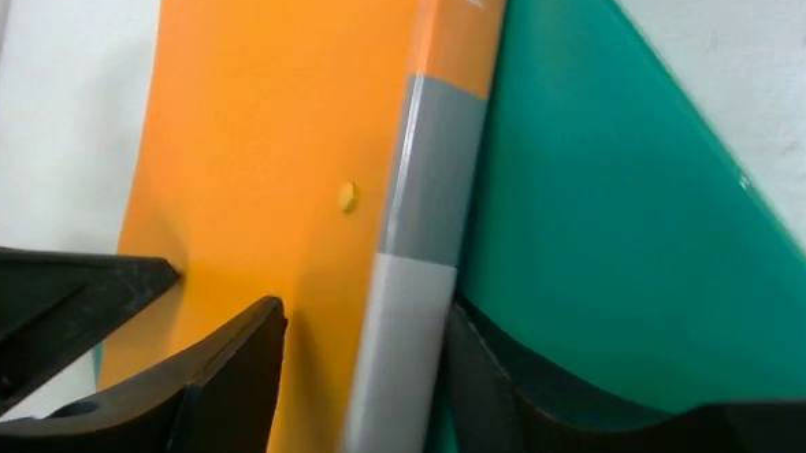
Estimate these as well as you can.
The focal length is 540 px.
> Suppose the planner mirrors the frame horizontally. Which side, left or right, holds the green folder located at 600,216?
left
> If one arm comes in from the left edge of the photo and another from the right, which arm is nearer to the green folder located at 600,216, left or right?
right
